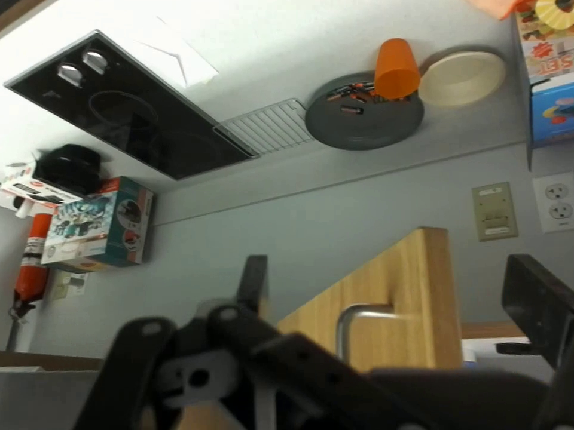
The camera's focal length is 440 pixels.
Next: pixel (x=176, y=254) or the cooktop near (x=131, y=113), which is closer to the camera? The cooktop near (x=131, y=113) is the nearer one.
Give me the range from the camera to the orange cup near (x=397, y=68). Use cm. That's 73 centimeters.
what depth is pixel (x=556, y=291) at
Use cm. Estimated at 12 centimeters.
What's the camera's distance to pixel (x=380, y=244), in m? 0.98 meters.
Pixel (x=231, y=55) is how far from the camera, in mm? Around 825 millimeters.
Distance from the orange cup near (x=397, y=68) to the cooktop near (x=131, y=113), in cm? Roughly 60 centimeters in a straight line.
